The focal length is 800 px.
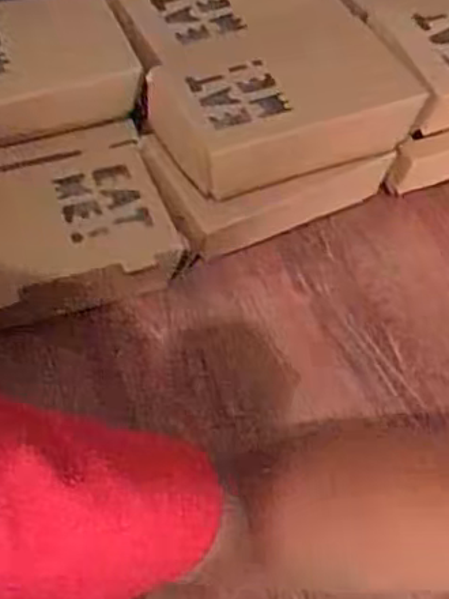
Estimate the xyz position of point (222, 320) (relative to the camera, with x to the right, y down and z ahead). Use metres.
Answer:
(-0.001, 0.013, 0.507)

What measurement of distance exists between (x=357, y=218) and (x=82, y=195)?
0.192 metres

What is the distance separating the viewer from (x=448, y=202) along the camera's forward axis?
584 millimetres

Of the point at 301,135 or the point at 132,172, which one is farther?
the point at 132,172

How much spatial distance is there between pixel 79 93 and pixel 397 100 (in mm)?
202

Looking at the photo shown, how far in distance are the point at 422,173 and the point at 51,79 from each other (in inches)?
10.57

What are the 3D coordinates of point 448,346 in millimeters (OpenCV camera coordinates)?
(139, 29, 500)

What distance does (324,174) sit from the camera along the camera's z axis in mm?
512

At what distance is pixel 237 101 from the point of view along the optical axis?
18.68 inches

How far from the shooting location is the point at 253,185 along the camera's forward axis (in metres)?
0.491

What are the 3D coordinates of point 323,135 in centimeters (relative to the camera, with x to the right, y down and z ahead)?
(6.0, -9.9, 47.7)

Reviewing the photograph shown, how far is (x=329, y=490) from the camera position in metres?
0.316

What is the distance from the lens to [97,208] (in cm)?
49.0

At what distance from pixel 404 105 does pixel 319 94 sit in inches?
2.10

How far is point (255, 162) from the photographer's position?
47.0 centimetres

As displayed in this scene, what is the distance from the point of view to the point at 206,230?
48.8 cm

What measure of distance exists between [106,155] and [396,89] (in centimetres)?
19.2

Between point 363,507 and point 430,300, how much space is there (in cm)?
24.3

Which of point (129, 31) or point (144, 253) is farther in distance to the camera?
point (129, 31)

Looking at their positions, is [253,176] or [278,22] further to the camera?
[278,22]

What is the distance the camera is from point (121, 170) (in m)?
0.515
